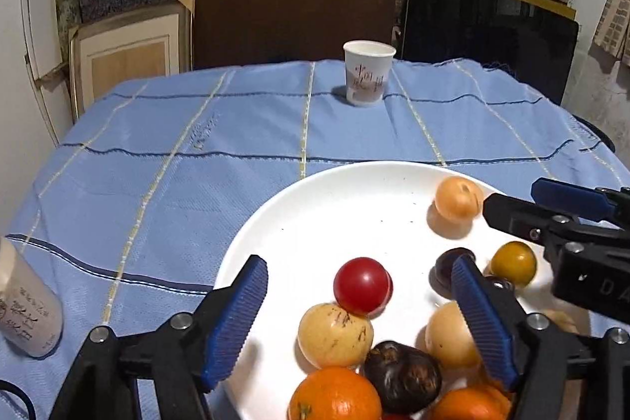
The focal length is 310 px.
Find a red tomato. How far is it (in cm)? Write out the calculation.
Position in the image: (362, 285)
Edge pixels: (346, 310), (378, 262)
Size in pixels = √((378 - 346)² + (310 - 262)²) = 58 px
True size ≈ 3.1 cm
Distance = focal length · true size / size in pixels = 310 · 3.1 / 58 = 16.6 cm
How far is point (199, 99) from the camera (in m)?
0.420
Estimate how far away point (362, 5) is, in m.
1.099
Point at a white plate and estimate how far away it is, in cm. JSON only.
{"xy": [264, 233], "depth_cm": 20.7}
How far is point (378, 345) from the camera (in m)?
0.155
